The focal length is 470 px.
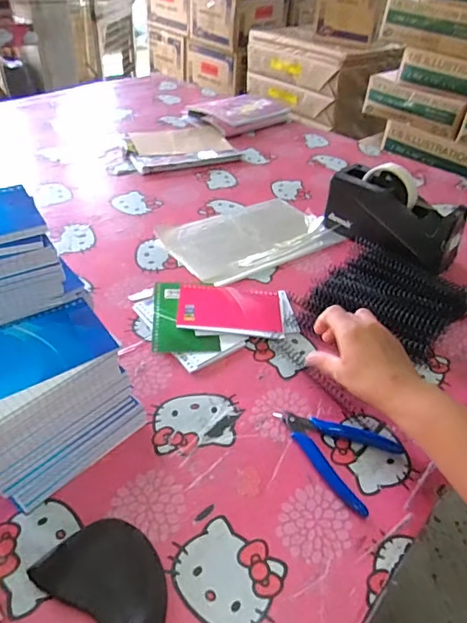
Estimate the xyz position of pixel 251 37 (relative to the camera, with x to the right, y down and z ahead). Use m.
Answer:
(0.089, -1.327, 2.271)

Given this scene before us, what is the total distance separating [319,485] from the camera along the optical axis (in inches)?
16.96

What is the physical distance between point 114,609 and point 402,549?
9.17 inches

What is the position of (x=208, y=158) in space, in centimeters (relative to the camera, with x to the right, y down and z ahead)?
(-5.0, -31.2, 95.6)

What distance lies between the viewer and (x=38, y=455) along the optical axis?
39.0 centimetres

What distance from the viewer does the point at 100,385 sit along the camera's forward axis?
1.344 feet

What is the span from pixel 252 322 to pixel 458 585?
0.997 m

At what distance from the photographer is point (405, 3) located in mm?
1617

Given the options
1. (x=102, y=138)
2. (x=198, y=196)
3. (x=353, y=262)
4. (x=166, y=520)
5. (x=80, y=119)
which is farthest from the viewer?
(x=80, y=119)

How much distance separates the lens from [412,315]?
22.86 inches

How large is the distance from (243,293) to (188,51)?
2454 mm

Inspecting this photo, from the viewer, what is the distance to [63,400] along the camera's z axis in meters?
0.386

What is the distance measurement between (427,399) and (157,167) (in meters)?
0.697

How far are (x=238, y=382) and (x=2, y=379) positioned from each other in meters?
0.239

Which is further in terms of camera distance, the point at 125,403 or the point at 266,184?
the point at 266,184

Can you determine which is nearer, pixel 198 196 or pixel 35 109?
pixel 198 196

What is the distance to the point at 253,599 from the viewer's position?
0.358 meters

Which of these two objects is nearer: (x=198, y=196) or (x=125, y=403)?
(x=125, y=403)

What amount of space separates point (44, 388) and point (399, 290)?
0.450 meters

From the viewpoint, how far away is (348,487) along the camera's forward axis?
1.394ft

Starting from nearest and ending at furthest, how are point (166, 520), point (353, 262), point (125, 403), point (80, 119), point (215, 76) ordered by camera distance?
point (166, 520)
point (125, 403)
point (353, 262)
point (80, 119)
point (215, 76)

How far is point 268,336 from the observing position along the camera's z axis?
0.563 metres

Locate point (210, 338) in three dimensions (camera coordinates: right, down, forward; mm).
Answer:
(-27, 32, 556)
